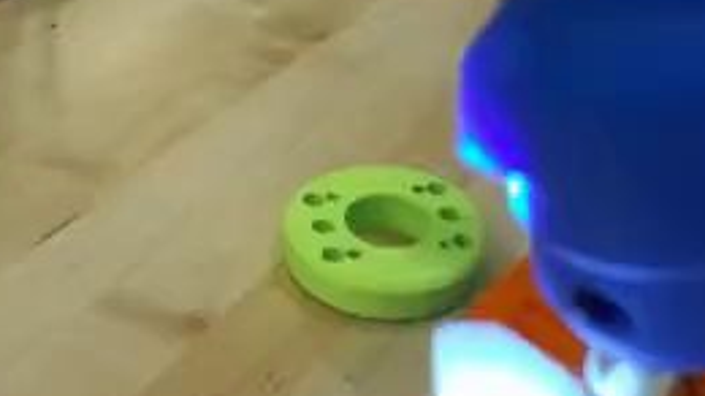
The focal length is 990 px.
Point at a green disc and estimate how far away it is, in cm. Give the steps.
Pixel: (383, 226)
Endpoints: (283, 242), (484, 242)
Size in pixels = 484 - 283 = 201 px
True size ≈ 8.6 cm
Distance = focal length × true size / size in pixels = 990 × 8.6 / 201 = 42.4 cm
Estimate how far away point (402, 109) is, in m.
0.542
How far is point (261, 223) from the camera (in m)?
0.451
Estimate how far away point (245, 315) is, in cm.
40.1
